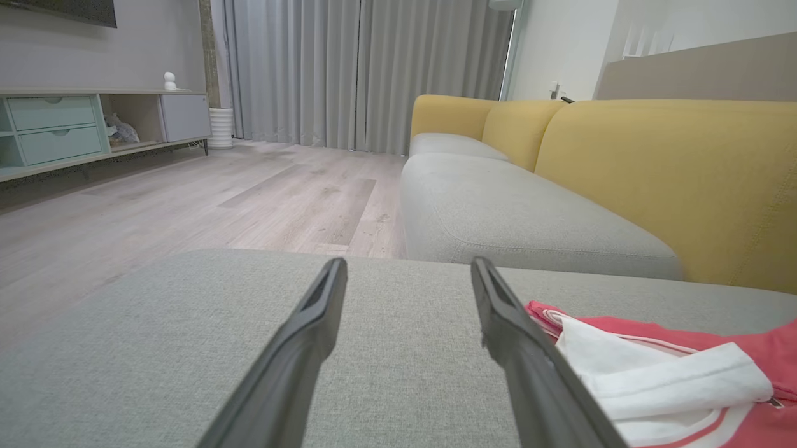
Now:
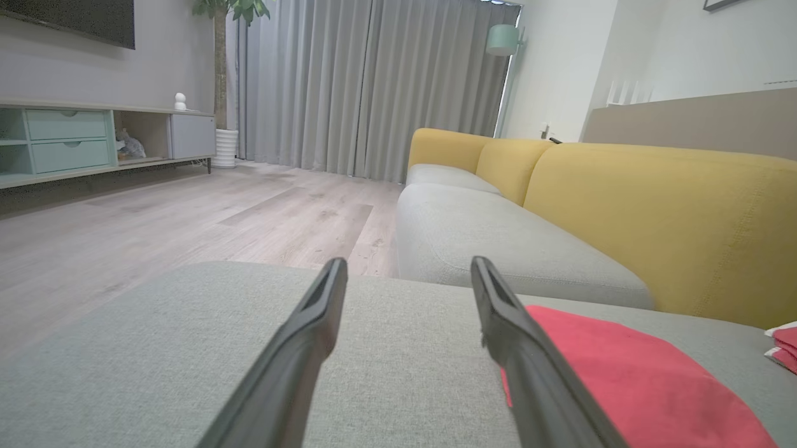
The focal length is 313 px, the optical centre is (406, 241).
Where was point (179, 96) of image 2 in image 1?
[168, 75]
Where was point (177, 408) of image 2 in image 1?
[139, 442]
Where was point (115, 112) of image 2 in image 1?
[102, 96]
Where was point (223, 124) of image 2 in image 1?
[217, 102]
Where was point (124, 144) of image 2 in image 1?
[116, 130]
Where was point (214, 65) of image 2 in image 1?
[202, 40]
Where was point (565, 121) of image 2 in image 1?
[577, 79]
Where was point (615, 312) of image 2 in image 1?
[651, 287]
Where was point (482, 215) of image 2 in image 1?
[493, 184]
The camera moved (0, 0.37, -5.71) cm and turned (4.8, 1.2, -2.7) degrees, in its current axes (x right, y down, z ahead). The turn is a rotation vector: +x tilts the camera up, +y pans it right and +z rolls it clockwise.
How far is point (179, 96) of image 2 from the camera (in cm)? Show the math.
Match in image 1: (168, 75)
Lens distortion: too large to triangulate
Depth by eye ≈ 236.5 cm
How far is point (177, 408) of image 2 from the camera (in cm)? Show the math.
Match in image 1: (139, 442)
Lens distortion: too large to triangulate
Depth by eye ≈ 21.4 cm
